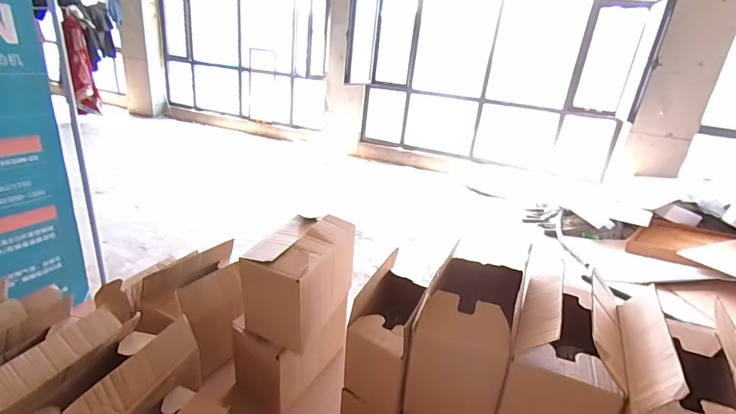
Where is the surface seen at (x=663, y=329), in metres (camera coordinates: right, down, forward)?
(0.373, 0.155, 0.483)

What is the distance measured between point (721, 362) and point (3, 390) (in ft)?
3.235

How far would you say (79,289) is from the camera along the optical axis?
1.207 metres

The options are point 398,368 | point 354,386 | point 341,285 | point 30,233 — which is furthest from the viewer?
point 30,233

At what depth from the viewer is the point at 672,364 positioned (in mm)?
435

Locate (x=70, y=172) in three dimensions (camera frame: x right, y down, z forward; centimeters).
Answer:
(-85.8, -9.9, 110.6)

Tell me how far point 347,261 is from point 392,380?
0.949 feet

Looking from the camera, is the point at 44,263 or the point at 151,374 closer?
the point at 151,374

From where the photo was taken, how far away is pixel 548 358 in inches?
20.17

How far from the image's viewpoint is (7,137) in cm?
96.2

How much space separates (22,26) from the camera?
94.0 cm

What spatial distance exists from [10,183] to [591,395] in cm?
134.0

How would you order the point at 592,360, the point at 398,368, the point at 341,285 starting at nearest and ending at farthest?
the point at 592,360, the point at 398,368, the point at 341,285

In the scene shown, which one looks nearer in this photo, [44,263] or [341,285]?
[341,285]

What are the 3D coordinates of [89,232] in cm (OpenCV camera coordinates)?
(-89.0, 8.2, 122.4)

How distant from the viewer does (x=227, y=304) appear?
817 millimetres

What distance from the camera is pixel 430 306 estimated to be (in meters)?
0.551

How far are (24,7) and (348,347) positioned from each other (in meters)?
1.178

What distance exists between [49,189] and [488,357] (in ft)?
3.982

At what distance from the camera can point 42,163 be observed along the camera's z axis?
1.031 meters

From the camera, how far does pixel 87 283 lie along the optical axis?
48.74 inches

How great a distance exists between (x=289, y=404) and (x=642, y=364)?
0.613 meters
